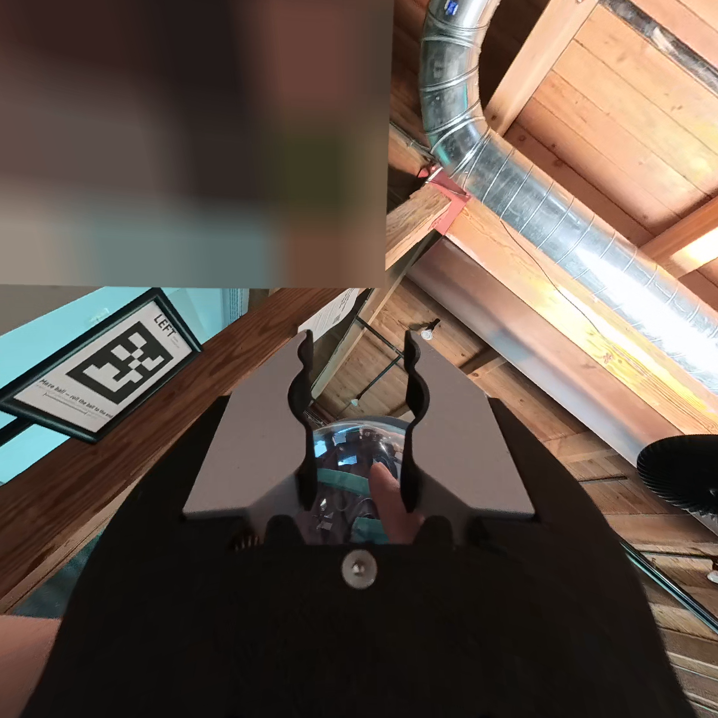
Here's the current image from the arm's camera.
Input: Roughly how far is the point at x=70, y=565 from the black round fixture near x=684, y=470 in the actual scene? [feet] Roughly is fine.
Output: About 13 feet.
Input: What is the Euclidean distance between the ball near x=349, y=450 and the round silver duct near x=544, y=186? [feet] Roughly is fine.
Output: About 6 feet.
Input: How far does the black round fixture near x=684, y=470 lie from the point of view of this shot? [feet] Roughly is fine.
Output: About 3 feet.
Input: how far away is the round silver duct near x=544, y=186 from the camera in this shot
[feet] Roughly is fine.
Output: About 5 feet.
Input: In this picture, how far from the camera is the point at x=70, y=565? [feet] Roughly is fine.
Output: About 8 feet.
